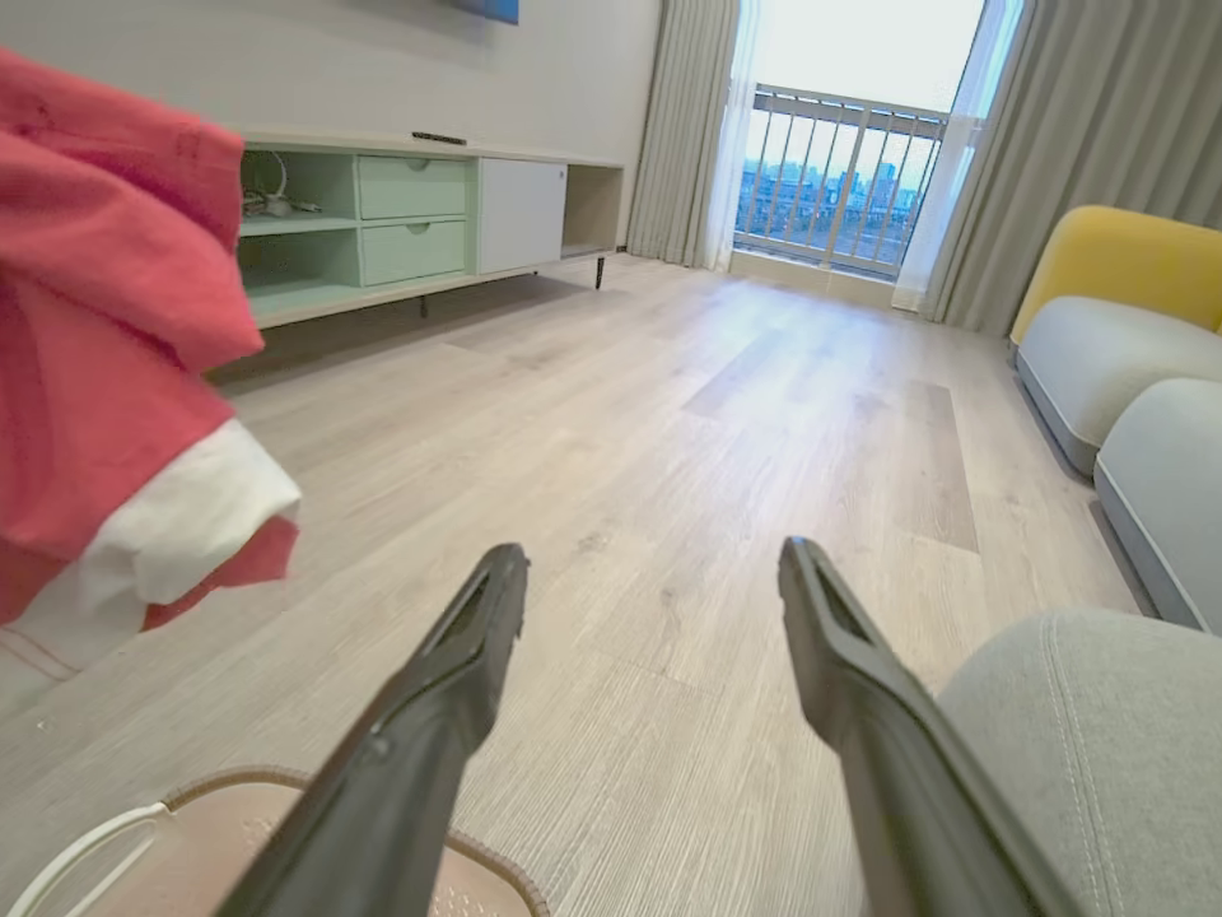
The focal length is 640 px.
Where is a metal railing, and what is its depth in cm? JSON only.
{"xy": [826, 205], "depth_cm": 367.3}
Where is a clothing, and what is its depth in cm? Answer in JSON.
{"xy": [63, 494], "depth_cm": 16.9}
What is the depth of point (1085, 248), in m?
2.443
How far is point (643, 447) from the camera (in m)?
1.400
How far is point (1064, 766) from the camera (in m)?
0.327
